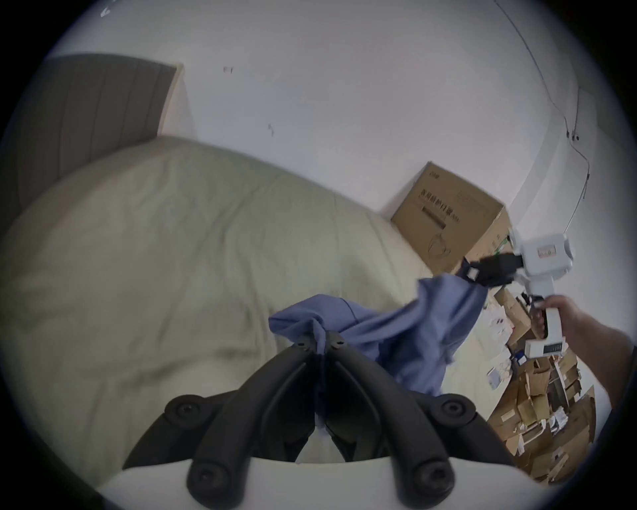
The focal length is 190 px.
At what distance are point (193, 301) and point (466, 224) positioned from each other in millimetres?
1040

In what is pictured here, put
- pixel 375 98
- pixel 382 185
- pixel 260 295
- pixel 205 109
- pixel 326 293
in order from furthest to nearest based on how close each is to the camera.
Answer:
1. pixel 382 185
2. pixel 375 98
3. pixel 205 109
4. pixel 326 293
5. pixel 260 295

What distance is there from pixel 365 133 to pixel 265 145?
0.527 metres

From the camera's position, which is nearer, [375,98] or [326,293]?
[326,293]

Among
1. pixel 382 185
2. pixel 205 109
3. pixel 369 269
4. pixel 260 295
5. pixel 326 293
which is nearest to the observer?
pixel 260 295

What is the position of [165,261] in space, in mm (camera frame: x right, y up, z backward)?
(-228, -8, -220)

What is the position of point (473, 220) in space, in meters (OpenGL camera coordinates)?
(0.733, 0.167, -0.688)

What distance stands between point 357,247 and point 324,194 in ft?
1.329

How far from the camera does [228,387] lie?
0.513 ft

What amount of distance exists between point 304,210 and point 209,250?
0.368 meters

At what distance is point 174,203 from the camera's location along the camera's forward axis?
0.314 meters

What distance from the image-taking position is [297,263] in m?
0.374

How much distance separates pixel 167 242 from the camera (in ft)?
0.797

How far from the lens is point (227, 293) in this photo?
246 mm

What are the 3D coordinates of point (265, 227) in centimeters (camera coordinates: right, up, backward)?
(-11.9, 6.3, -41.2)

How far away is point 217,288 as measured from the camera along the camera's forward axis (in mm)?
241

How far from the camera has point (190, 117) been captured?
623 mm

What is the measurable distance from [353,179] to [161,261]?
102.5 cm

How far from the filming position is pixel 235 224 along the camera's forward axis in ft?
1.200

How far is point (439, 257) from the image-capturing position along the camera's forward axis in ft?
2.742

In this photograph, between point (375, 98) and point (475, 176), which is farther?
point (475, 176)

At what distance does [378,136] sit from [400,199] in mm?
454

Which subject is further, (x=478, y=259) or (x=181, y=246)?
(x=478, y=259)
